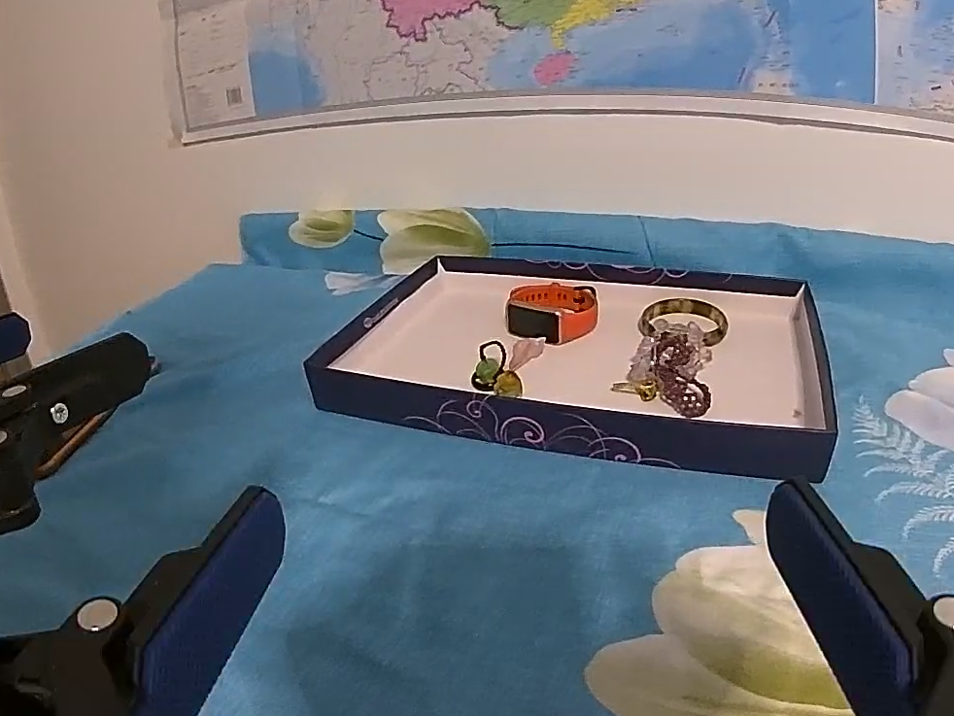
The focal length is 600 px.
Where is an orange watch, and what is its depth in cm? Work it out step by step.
Location: (554, 312)
Edge pixels: (506, 313), (597, 313)
Size in the image = 597 - 506 = 91 px
Actual size ~ 6.3 cm
Depth = focal length * actual size / size in the image = 600 * 6.3 / 91 = 41.5 cm
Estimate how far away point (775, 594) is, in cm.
20.7
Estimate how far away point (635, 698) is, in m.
0.176
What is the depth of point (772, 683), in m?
0.171
